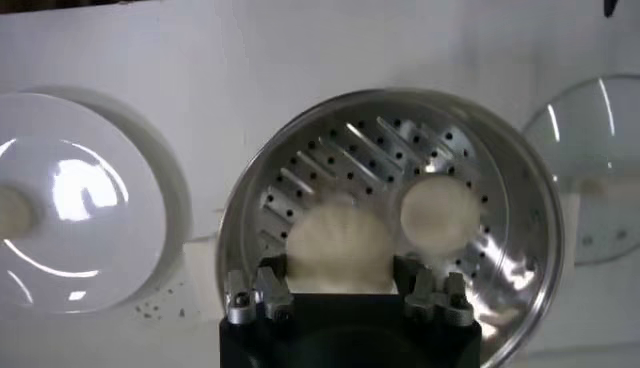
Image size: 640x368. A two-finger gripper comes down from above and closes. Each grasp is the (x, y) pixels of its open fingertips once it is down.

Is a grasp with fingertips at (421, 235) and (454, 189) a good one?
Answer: No

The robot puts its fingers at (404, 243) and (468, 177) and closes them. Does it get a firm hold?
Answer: Yes

